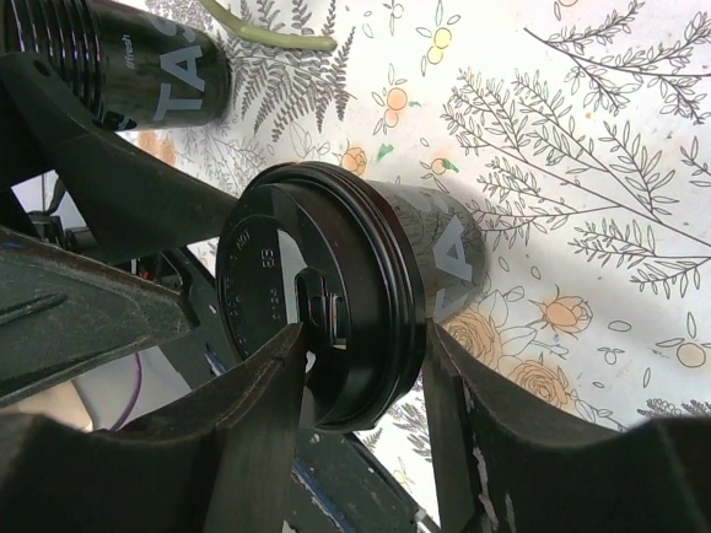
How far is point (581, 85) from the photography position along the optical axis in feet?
0.606

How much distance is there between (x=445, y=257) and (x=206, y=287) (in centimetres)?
28.4

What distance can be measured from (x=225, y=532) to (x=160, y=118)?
301mm

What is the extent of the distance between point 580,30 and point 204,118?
9.99 inches

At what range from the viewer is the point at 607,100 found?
0.179 meters

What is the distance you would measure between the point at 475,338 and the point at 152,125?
247 millimetres

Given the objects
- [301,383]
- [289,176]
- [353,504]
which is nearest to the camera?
[301,383]

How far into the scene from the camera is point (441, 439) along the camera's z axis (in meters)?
0.108

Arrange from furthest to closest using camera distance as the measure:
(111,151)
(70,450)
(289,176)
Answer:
1. (111,151)
2. (289,176)
3. (70,450)

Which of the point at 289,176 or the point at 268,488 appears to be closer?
the point at 268,488

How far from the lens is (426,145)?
23.9 centimetres

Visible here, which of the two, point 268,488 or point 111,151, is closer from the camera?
point 268,488

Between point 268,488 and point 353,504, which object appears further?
point 353,504

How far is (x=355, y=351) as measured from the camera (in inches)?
5.40

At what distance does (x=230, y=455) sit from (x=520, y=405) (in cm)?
4.9

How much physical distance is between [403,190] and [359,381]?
0.088 m

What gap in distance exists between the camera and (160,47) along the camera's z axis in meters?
0.295

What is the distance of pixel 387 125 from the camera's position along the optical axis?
254 millimetres

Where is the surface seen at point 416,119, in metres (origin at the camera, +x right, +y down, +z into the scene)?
(0.031, -0.073, 0.240)

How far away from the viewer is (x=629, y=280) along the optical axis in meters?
0.183

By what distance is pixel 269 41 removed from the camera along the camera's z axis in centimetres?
28.9

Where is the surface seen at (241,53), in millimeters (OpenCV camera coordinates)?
(-78, -145, 331)

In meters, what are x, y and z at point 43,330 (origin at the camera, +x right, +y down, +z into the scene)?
(-0.091, 0.019, 0.141)
